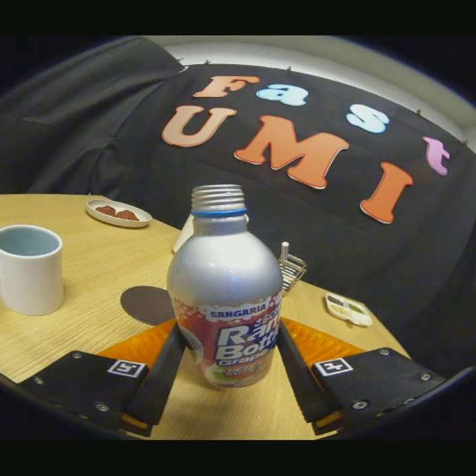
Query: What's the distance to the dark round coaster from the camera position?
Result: 0.278 m
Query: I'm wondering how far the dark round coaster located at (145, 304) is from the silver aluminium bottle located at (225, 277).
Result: 0.228 m
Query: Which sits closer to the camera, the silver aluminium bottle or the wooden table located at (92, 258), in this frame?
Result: the silver aluminium bottle
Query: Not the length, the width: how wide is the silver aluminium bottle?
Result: 0.059 m
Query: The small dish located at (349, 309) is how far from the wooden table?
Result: 0.672 m
